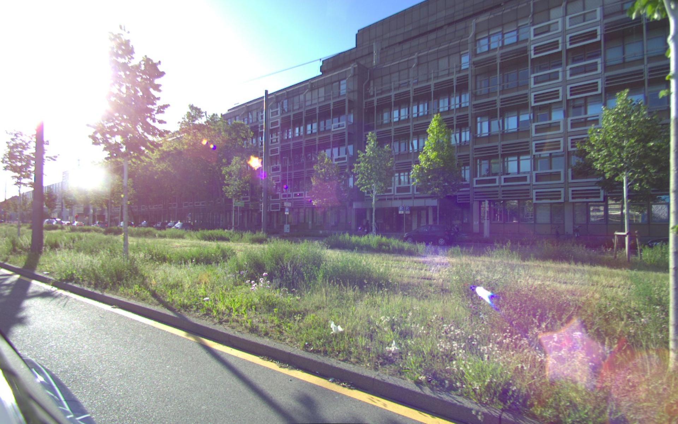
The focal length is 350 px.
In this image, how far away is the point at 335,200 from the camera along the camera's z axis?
3659 centimetres

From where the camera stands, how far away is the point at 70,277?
8.00 metres

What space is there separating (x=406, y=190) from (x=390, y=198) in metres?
2.04

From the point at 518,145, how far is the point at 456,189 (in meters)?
8.44

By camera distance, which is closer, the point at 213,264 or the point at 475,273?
the point at 475,273

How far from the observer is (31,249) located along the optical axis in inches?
542

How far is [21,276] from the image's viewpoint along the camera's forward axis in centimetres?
926

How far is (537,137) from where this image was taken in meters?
29.7

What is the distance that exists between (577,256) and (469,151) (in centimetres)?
2358

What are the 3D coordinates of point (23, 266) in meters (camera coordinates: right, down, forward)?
(-9.09, 1.59, 10.32)

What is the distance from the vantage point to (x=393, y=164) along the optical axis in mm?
18515

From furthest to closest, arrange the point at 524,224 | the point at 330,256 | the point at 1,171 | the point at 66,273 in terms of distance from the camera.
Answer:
the point at 524,224, the point at 1,171, the point at 66,273, the point at 330,256

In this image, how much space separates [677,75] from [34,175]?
1867cm

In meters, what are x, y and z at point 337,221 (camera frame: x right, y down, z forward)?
(0.53, 1.33, 45.39)

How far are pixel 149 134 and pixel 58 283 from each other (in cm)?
407

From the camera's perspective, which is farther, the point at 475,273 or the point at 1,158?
the point at 1,158

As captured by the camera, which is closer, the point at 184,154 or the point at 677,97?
the point at 677,97

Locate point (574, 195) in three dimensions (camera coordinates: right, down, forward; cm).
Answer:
(1904, -120, 2790)

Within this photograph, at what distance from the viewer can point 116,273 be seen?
25.7ft

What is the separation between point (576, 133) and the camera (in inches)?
1101

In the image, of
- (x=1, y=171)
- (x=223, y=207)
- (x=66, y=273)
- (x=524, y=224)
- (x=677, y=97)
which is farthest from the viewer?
(x=223, y=207)

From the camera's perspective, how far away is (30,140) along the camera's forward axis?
1650 centimetres

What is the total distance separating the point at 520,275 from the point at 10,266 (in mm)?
14261
